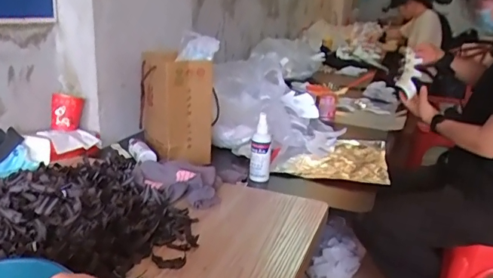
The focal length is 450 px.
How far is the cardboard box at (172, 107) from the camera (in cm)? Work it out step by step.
Opposite edges: (175, 51), (171, 160)
Real size ~ 23.0 cm
Size in the image = sqrt((175 - 171)**2 + (160 - 51)**2) = 109 px
Depth = focal length * real size / size in the image = 450 * 23.0 / 109 = 95.0 cm
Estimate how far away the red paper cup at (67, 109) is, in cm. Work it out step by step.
Opposite edges: (64, 93), (64, 131)
Real size ~ 8.1 cm
Size in the image = 131 - 93 = 38 px
Depth = focal length * real size / size in the image = 450 * 8.1 / 38 = 95.9 cm
